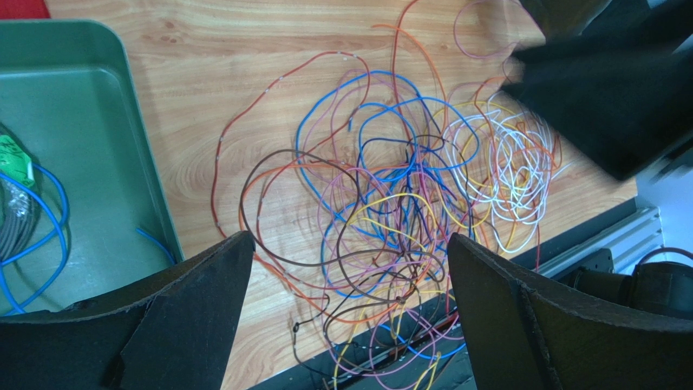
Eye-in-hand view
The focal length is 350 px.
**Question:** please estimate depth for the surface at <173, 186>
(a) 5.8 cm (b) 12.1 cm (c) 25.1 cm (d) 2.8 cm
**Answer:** c

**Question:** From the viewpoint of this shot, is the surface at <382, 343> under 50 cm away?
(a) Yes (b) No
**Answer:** a

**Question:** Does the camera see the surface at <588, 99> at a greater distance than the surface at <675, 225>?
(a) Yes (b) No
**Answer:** b

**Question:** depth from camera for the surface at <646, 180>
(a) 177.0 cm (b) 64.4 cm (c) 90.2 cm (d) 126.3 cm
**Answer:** b

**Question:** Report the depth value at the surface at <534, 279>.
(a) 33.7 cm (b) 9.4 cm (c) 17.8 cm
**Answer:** b

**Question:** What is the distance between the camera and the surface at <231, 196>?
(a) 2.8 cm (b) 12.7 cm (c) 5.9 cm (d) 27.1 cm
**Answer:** d

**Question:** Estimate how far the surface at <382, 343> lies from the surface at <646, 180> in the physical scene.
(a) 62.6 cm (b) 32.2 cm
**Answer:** a

